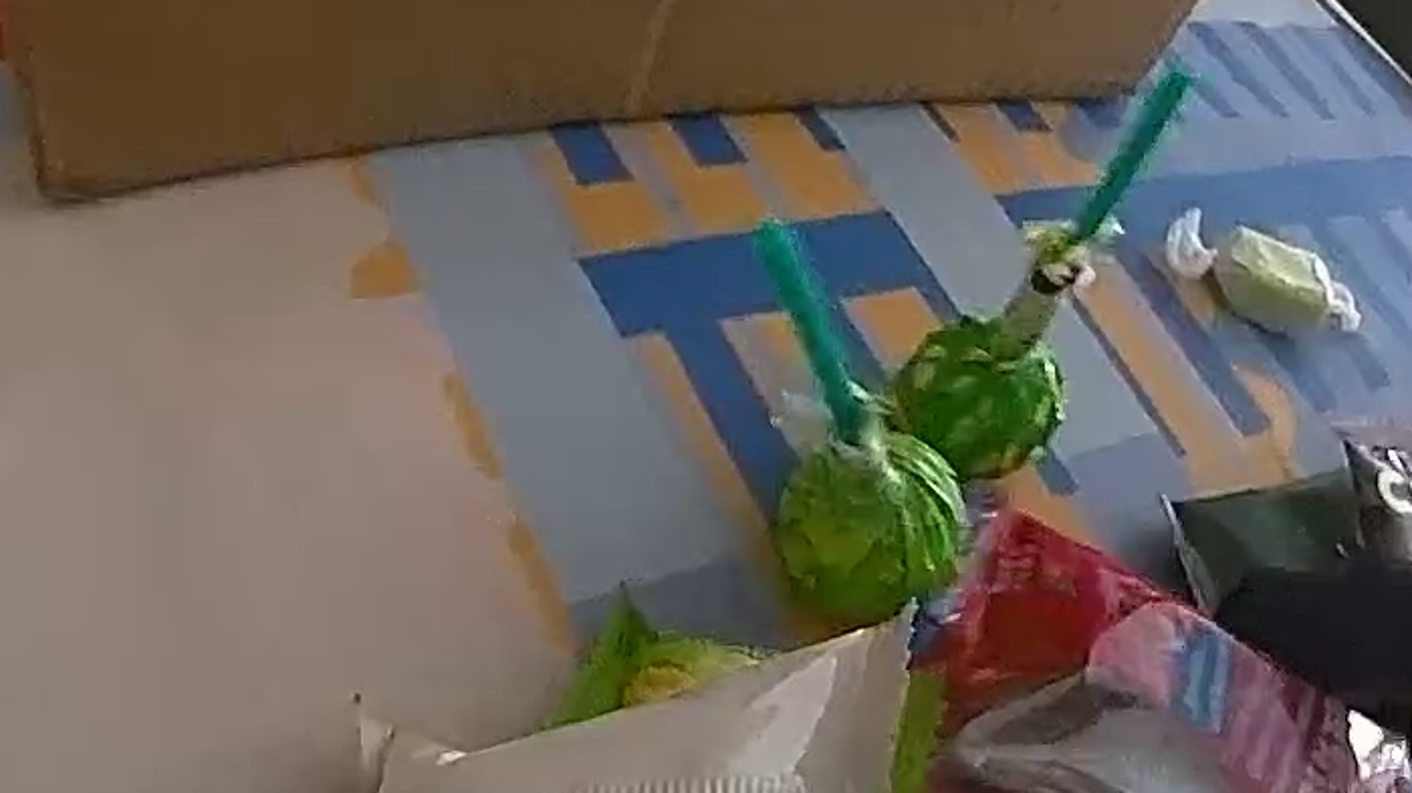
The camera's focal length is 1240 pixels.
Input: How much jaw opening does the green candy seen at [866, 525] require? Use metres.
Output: Approximately 0.025 metres.
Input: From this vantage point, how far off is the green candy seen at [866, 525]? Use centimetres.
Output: 15.3 centimetres.
